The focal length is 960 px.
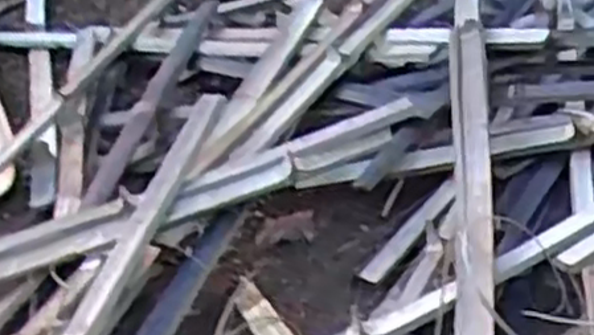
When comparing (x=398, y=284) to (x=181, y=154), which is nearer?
(x=398, y=284)

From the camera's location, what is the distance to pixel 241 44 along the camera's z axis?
1391 millimetres

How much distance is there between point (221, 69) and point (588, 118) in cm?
56.4

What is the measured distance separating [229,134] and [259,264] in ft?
0.687

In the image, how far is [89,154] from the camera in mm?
1275

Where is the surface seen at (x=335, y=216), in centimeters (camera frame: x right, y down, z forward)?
(4.6, 5.8, 112.9)

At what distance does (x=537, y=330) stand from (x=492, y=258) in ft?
0.265

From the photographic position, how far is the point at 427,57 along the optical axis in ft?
3.857

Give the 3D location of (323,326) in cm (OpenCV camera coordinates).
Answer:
(2.7, 16.3, 98.2)

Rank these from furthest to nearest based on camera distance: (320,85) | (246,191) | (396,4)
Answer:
(396,4)
(320,85)
(246,191)

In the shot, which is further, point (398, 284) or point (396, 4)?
point (396, 4)

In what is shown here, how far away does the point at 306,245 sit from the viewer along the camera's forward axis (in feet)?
3.571

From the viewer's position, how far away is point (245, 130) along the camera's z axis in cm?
120.3

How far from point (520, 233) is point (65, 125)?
2.135 feet

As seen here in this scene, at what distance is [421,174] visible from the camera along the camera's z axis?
107.7cm

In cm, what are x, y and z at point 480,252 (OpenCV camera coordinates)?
(17.5, 8.1, 89.8)

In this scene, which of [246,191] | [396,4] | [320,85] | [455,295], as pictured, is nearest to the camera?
[455,295]

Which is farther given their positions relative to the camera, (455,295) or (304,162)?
(304,162)

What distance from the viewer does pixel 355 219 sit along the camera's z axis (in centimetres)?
112.4

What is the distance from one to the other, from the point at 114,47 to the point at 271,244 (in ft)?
1.837

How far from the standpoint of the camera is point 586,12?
125.2cm

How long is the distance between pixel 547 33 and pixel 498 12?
0.336 meters

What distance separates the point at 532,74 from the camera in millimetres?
1106
